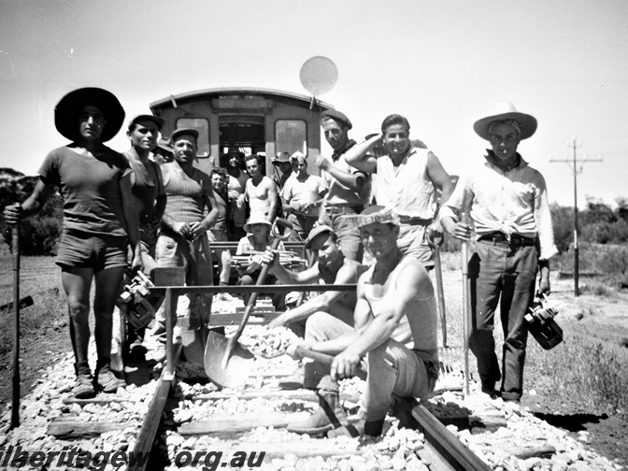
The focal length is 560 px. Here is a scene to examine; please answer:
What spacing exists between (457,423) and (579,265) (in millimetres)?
18029

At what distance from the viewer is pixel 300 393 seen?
4.63 meters

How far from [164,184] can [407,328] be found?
310 centimetres

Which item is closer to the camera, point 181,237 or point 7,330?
point 181,237

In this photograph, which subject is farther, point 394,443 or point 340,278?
point 340,278

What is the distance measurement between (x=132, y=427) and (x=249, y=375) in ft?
4.74

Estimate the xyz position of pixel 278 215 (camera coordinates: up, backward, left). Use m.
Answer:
(0.31, -8.65, 0.55)

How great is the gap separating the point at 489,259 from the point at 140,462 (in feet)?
9.80

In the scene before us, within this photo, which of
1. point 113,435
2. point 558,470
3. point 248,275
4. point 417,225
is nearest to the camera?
point 558,470

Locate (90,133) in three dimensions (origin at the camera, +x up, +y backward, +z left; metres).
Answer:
(0.84, -4.66, 1.84)

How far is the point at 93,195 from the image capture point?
4591 millimetres

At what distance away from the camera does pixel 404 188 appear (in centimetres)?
482

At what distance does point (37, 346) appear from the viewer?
24.5ft

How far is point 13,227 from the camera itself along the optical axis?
176 inches

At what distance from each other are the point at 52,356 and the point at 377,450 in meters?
4.93

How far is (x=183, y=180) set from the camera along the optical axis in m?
5.69

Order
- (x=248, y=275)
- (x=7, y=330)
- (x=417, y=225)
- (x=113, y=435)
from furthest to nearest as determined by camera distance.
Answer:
(x=7, y=330) → (x=248, y=275) → (x=417, y=225) → (x=113, y=435)

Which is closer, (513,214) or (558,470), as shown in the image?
(558,470)

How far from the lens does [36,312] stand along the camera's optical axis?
31.5 ft

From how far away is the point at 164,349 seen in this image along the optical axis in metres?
6.39

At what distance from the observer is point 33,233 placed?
18.8 meters

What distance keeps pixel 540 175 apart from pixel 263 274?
2.56m

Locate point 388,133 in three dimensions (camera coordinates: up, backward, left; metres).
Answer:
(0.87, -4.76, -0.63)
